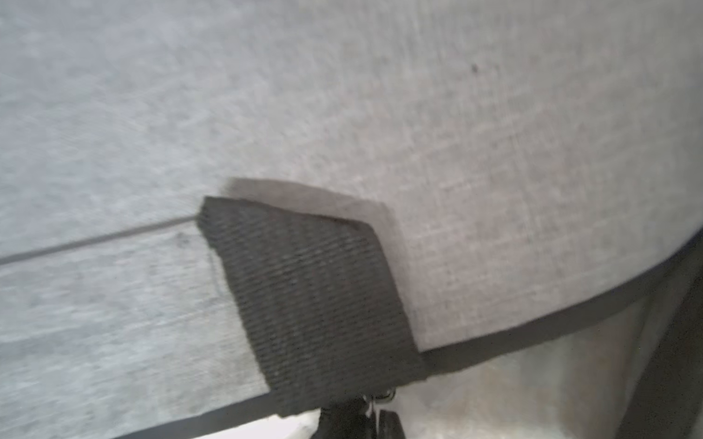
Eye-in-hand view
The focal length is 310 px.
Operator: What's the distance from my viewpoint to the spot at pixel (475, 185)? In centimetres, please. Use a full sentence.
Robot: The spot at pixel (475, 185) appears at a camera distance of 8 cm.
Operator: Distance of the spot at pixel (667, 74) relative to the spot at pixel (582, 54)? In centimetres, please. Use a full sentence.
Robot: A straight line from the spot at pixel (582, 54) to the spot at pixel (667, 74) would be 2 cm long.
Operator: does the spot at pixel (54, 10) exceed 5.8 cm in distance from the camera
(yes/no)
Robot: yes
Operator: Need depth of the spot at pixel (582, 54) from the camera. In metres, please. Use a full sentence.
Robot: From where the picture was taken, the spot at pixel (582, 54) is about 0.08 m away.
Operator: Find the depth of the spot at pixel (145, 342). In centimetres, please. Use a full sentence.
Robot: The depth of the spot at pixel (145, 342) is 8 cm.
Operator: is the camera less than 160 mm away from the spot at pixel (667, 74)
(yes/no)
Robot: yes
